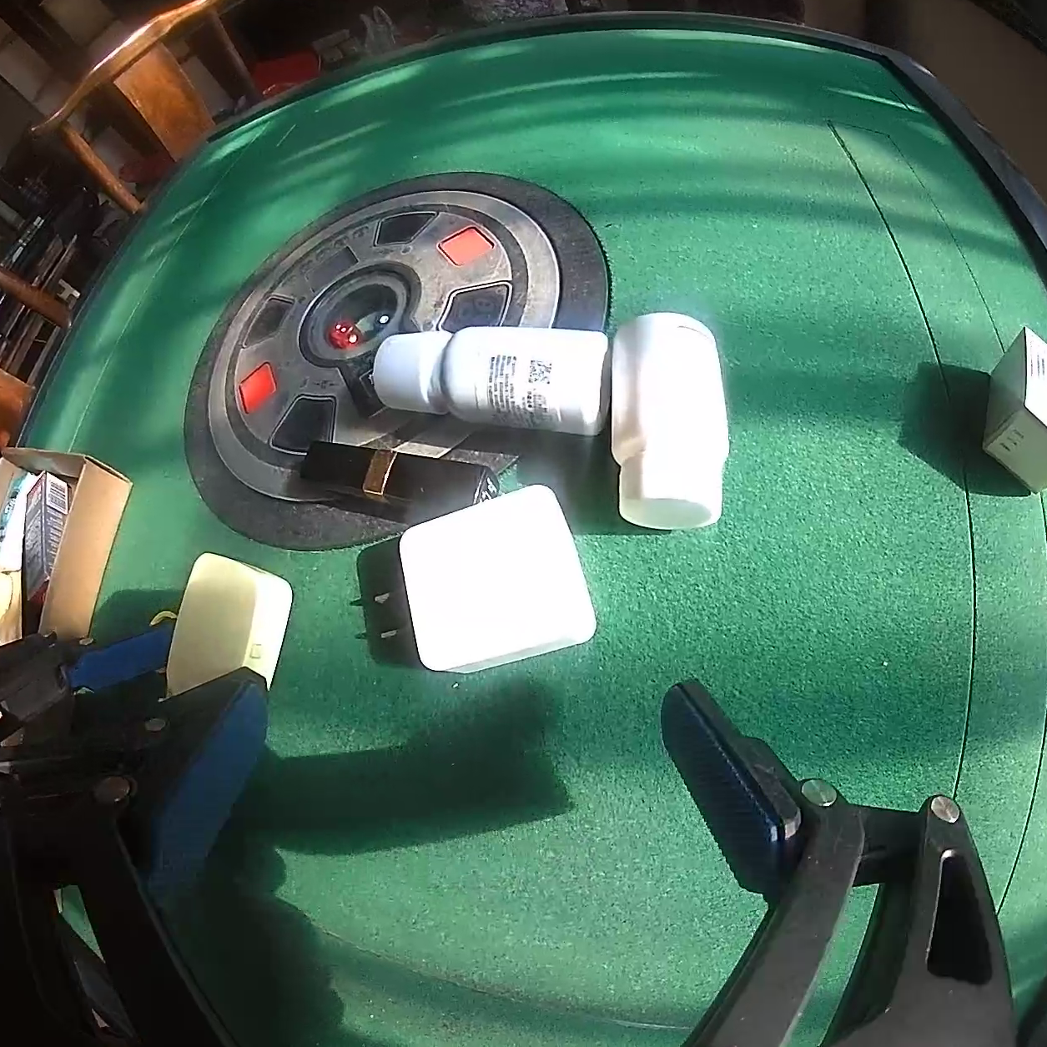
Q: If you listed the objects in the order a Hebrew reader scans a line, which comes last, the white bottle near (668,400) or the white charger block near (492,574)?
A: the white charger block
Q: After a 90-degree clockwise rotation of the image, is the white charger block near (492,574) positioned below or above the white bottle near (668,400)?
A: above
